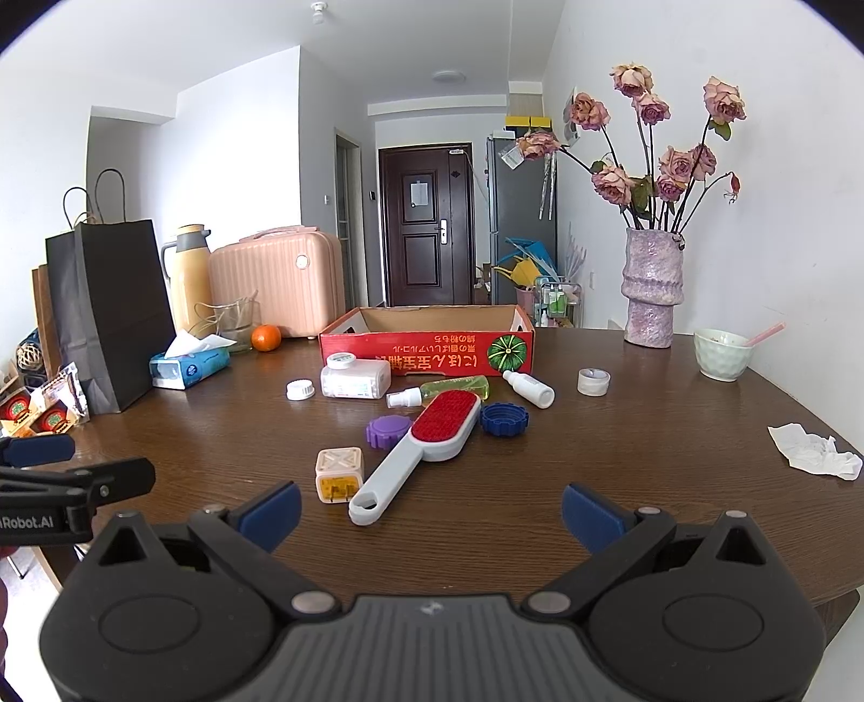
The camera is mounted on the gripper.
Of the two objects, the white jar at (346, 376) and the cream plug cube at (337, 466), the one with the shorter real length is the cream plug cube.
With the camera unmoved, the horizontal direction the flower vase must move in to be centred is left.
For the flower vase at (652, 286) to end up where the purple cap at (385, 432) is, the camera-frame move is 19 inches to the left, 10 inches down and 11 inches back.
